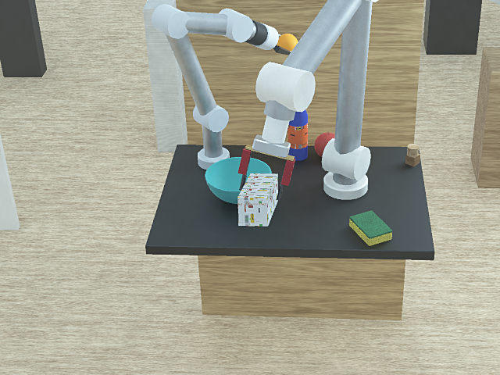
measured distance the point at (89,116) to the box at (258,199) = 10.1 ft.
range to the point at (89,116) = 16.1 ft.
straight-line distance the bottle at (298,136) to the sponge at (370,228) = 1.5 ft.
